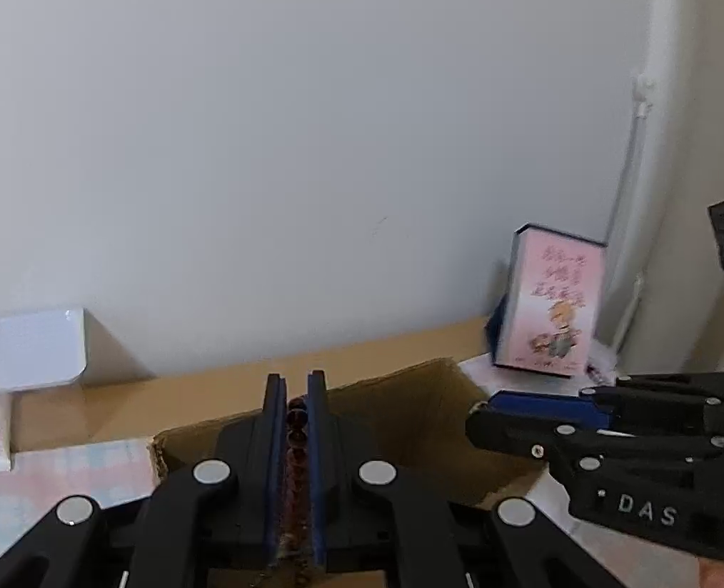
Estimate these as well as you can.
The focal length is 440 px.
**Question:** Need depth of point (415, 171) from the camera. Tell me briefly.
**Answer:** Point (415, 171) lies at roughly 43.1 cm from the camera.

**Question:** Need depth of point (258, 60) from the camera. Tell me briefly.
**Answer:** Point (258, 60) lies at roughly 30.4 cm from the camera.

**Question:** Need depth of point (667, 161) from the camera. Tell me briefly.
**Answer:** Point (667, 161) lies at roughly 56.4 cm from the camera.

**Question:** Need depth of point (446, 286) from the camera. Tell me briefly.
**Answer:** Point (446, 286) lies at roughly 53.4 cm from the camera.

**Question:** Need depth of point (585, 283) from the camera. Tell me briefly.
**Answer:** Point (585, 283) lies at roughly 44.1 cm from the camera.

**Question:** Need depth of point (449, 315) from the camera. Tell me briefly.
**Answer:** Point (449, 315) lies at roughly 56.1 cm from the camera.

